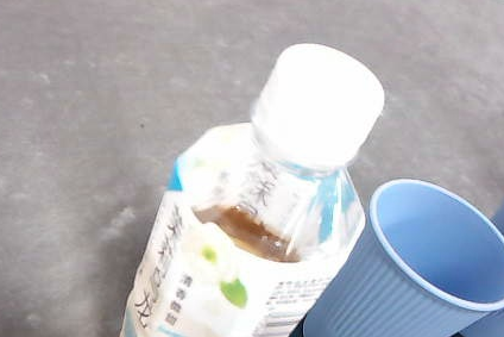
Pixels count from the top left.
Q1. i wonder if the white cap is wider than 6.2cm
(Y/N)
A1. N

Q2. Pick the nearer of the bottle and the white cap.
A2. the white cap

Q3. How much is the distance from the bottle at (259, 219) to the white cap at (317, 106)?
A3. 3.7cm

